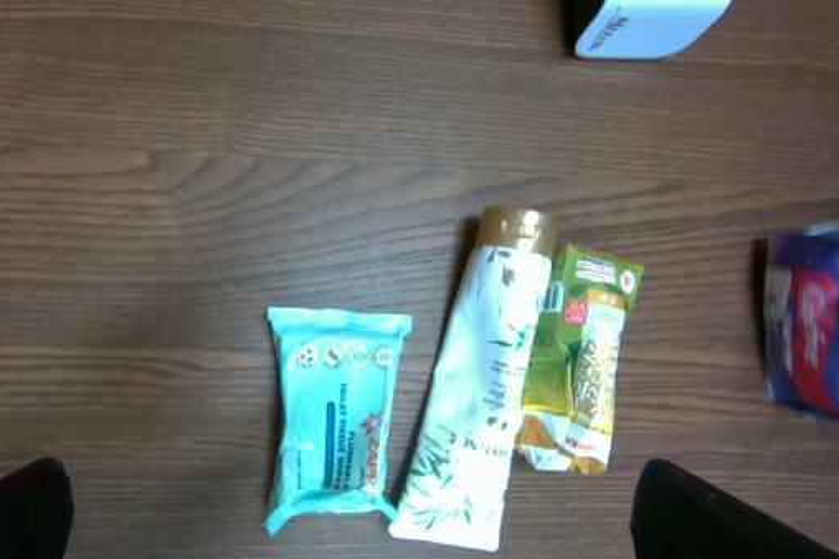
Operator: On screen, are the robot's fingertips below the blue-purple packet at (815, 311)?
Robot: Yes.
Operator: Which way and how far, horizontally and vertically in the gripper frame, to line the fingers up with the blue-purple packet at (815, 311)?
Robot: Right 30.4 cm, then down 8.5 cm.
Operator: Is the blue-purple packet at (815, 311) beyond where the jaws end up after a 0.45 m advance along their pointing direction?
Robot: No.
